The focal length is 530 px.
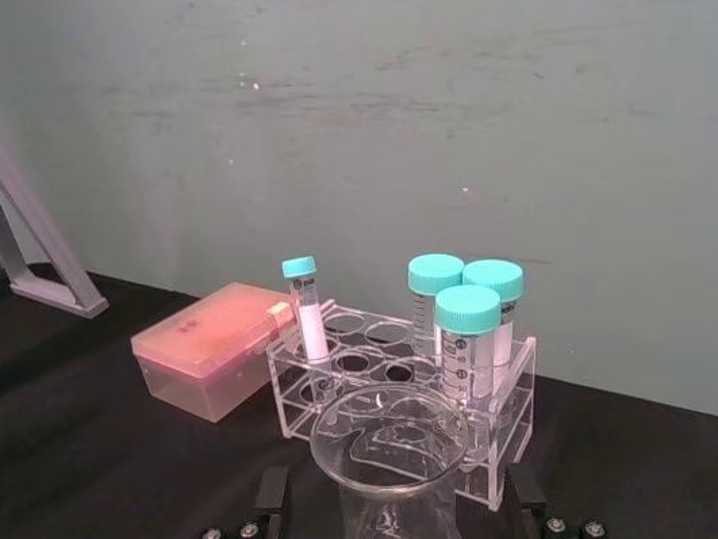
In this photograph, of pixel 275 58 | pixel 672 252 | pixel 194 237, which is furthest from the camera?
pixel 194 237

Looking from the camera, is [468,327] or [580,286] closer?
[468,327]

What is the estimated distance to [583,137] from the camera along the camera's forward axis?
59.4 centimetres

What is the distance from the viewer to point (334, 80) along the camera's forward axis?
724mm

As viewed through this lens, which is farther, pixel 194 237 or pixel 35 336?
pixel 194 237

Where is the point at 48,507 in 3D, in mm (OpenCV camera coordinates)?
(-201, 154, 335)

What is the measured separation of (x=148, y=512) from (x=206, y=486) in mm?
37

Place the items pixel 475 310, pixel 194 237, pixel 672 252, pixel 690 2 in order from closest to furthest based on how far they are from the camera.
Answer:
pixel 475 310 → pixel 690 2 → pixel 672 252 → pixel 194 237

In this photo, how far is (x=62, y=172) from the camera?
115.1 cm

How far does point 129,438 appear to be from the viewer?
0.391 m

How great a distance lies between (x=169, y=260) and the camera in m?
1.085

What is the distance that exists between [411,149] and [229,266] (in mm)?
452

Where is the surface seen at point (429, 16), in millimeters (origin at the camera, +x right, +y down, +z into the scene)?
(82, -293, 627)

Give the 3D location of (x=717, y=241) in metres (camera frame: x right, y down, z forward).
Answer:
(0.384, -0.030, 0.567)

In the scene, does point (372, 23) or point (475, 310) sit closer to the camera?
point (475, 310)

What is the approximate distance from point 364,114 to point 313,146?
0.103 meters

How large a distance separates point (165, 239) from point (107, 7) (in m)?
0.411

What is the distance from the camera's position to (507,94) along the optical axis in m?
0.617

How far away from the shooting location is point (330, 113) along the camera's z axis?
748 mm

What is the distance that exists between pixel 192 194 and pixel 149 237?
0.628 ft

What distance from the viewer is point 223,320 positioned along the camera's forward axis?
434 millimetres

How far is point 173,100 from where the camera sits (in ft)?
2.930

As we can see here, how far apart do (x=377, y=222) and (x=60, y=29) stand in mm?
694
